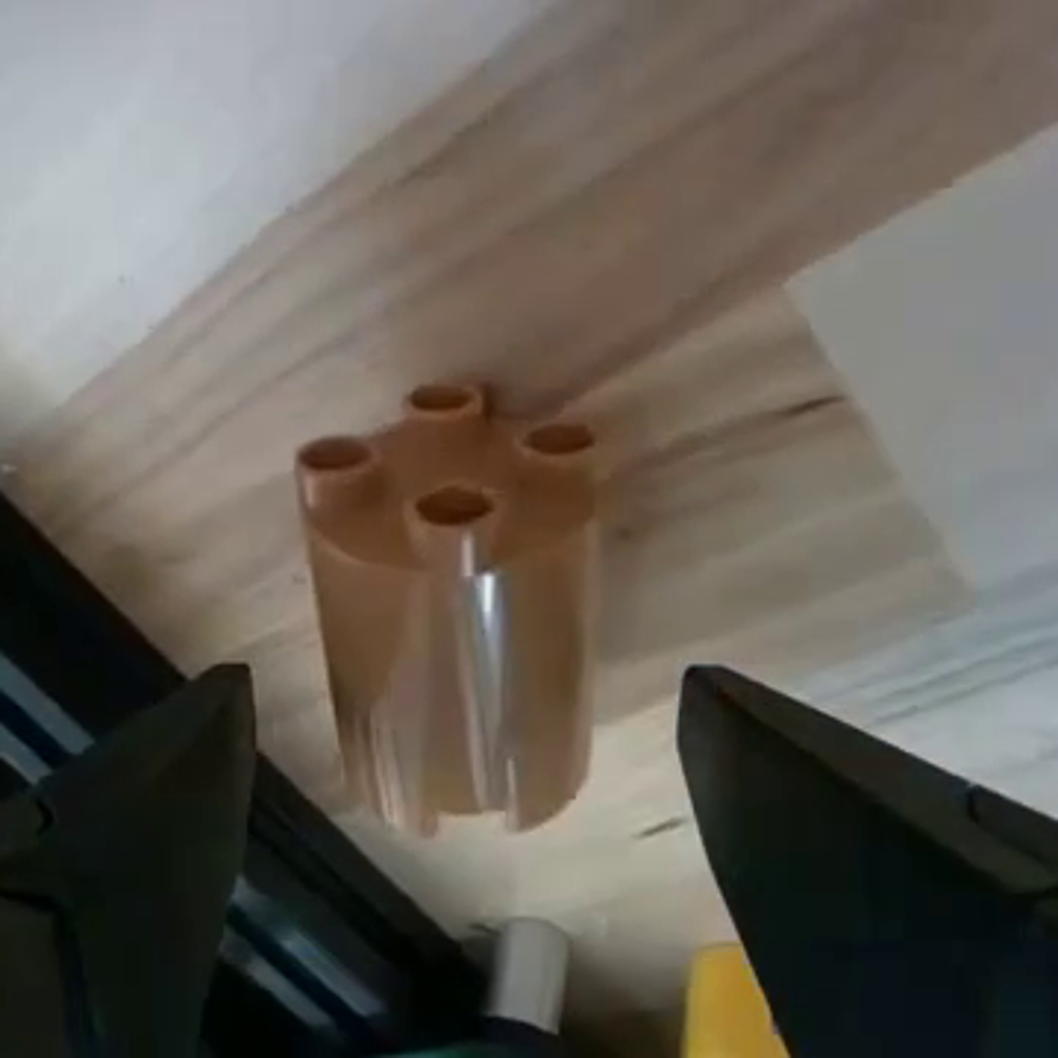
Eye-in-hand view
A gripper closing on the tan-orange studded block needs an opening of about 2.9 centimeters.
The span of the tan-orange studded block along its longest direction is 4.8 centimeters.
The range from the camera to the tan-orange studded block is 9.2 centimeters.
